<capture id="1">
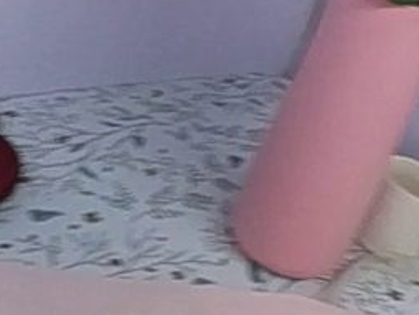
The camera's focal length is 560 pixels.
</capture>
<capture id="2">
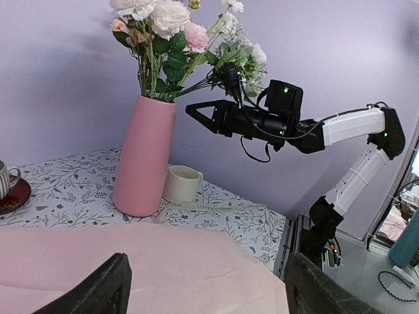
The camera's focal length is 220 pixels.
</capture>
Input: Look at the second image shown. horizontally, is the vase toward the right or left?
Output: left
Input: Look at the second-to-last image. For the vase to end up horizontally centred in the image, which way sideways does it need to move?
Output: left
